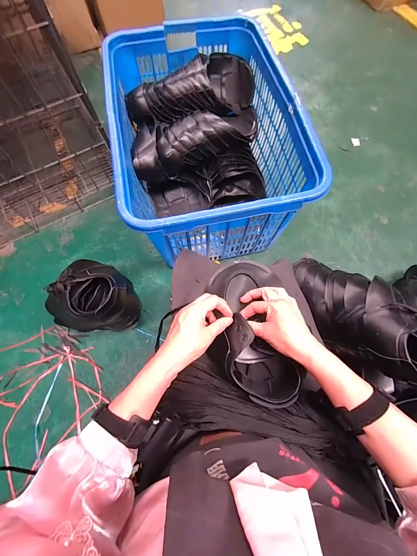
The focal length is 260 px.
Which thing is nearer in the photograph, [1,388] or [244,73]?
[1,388]

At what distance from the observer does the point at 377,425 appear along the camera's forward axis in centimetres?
29.6

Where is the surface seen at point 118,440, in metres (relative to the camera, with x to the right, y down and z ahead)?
(-0.109, 0.197, 0.311)

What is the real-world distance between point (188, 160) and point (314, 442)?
81.4cm

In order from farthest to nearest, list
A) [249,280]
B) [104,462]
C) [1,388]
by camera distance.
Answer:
[1,388] > [249,280] > [104,462]

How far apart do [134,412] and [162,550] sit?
138mm

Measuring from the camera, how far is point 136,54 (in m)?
0.845

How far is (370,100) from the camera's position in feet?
3.979

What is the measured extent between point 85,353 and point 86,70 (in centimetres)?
139.9

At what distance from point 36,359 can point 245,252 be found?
0.761 metres

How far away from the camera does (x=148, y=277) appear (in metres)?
0.906

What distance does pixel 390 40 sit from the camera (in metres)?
1.337

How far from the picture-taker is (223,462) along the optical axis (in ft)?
1.041

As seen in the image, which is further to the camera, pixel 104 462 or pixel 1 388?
pixel 1 388

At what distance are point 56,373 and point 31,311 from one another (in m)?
0.228

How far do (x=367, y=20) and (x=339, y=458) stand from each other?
2.072 m

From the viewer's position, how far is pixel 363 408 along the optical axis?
30.6cm

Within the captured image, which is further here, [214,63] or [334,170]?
[334,170]

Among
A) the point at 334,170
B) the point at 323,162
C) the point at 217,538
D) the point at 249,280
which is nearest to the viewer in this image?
the point at 217,538

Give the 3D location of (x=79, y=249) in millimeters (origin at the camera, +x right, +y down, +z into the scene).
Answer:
(-478, -105, 951)

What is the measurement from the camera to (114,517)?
304 mm

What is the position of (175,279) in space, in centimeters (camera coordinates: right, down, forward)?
(-6.9, 0.3, 54.5)

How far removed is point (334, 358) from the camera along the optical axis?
13.23 inches
